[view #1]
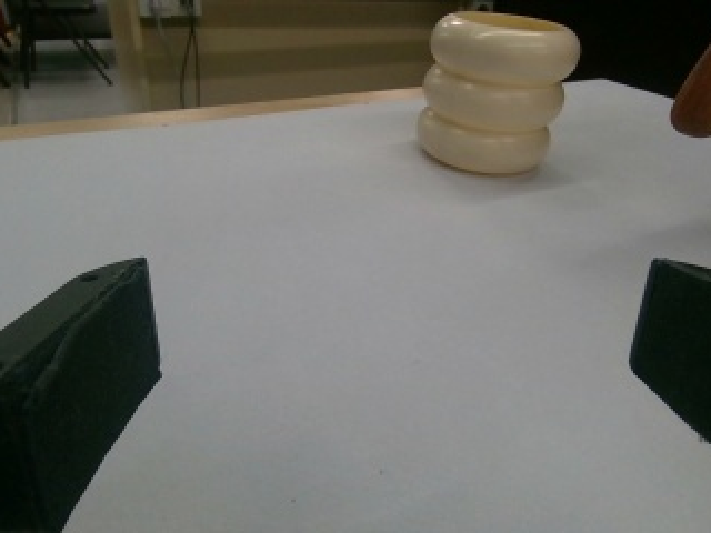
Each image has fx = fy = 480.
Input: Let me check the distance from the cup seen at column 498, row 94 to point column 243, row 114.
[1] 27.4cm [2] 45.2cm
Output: [1]
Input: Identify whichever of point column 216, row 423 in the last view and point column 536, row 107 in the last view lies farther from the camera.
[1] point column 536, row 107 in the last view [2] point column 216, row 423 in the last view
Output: [1]
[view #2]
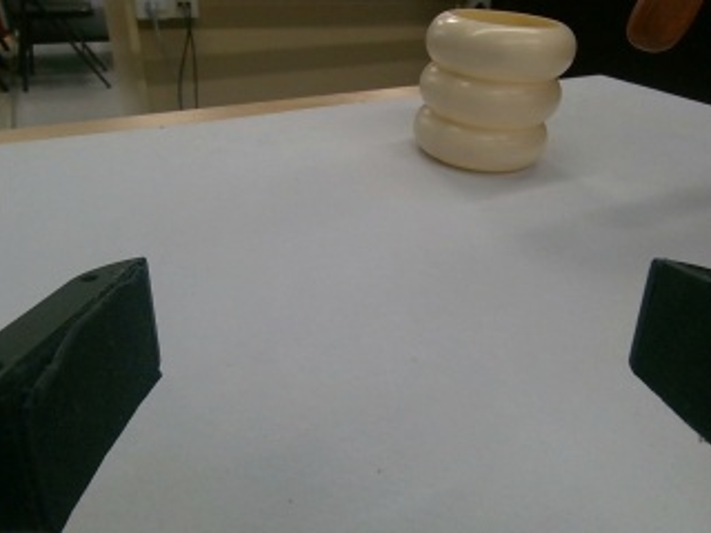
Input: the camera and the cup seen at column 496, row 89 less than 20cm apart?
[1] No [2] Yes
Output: [1]
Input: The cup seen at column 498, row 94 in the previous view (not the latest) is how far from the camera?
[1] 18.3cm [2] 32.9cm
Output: [2]
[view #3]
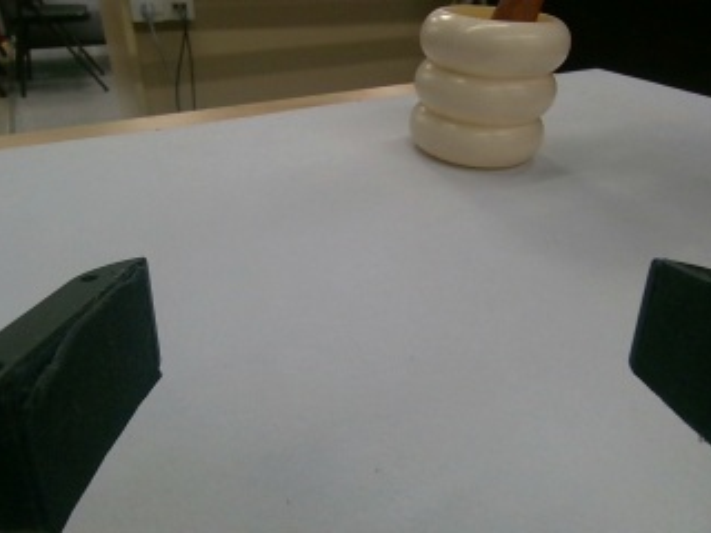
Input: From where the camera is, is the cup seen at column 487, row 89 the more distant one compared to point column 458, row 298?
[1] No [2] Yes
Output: [2]
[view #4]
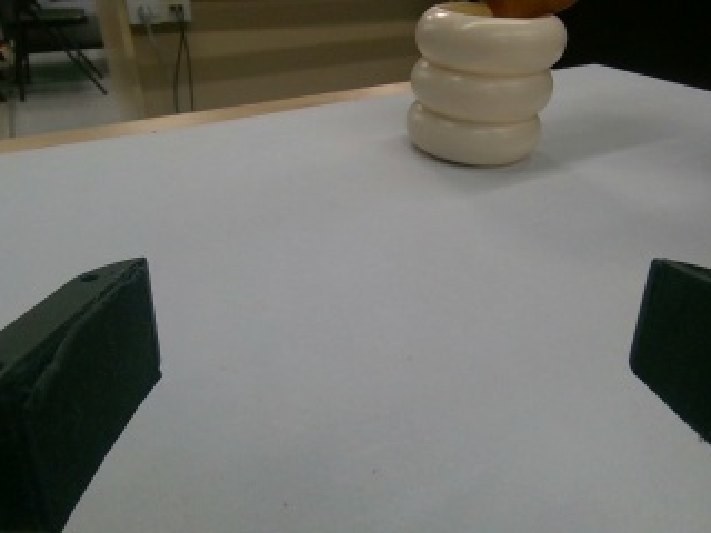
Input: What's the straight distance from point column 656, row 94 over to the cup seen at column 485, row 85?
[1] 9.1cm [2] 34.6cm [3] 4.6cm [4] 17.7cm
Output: [2]
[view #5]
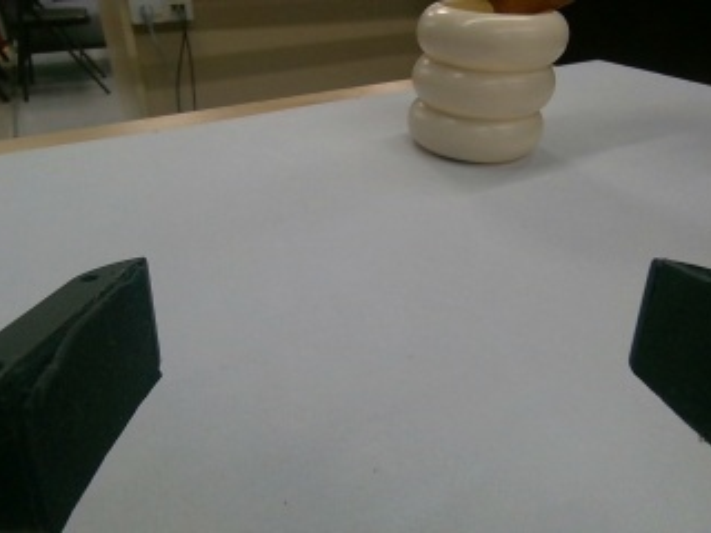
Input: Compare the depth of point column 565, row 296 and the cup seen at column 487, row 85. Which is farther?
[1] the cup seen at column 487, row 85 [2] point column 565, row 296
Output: [1]
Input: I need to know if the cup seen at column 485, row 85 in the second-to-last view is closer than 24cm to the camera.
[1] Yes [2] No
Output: [2]
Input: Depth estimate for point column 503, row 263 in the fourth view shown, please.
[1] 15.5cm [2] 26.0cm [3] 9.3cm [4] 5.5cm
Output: [2]
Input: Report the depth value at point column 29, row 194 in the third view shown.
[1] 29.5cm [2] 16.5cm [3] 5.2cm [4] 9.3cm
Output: [1]
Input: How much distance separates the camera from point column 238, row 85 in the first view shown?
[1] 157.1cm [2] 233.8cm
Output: [1]
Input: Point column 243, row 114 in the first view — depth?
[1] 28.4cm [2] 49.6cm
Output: [2]
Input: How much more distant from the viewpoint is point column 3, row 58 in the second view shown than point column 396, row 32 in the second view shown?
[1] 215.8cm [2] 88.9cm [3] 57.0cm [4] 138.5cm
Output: [4]
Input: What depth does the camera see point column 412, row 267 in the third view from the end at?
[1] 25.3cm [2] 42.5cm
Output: [1]
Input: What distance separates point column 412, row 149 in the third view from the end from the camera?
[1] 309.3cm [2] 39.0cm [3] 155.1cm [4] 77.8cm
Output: [2]
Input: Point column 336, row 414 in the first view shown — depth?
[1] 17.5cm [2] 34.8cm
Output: [1]
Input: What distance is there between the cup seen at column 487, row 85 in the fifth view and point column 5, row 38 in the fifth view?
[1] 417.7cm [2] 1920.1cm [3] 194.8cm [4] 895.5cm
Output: [1]
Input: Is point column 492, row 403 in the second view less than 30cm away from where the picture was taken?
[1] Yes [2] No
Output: [1]
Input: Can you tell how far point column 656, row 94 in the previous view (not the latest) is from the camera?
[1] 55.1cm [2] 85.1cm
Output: [1]
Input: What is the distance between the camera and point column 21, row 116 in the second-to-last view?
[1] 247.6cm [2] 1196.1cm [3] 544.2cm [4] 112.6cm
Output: [1]
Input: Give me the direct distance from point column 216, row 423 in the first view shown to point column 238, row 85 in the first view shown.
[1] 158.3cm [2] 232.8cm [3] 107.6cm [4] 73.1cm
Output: [1]
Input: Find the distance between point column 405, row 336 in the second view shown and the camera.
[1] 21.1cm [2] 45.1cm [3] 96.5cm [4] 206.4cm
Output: [1]
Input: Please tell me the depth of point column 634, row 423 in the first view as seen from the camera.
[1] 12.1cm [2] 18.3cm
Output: [2]
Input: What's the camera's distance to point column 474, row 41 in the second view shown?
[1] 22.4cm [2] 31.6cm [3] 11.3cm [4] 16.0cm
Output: [2]
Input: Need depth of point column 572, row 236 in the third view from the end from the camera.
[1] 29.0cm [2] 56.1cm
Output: [1]
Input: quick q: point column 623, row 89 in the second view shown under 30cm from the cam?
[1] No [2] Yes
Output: [1]
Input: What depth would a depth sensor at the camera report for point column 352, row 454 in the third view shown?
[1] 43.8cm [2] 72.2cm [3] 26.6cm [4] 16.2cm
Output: [4]
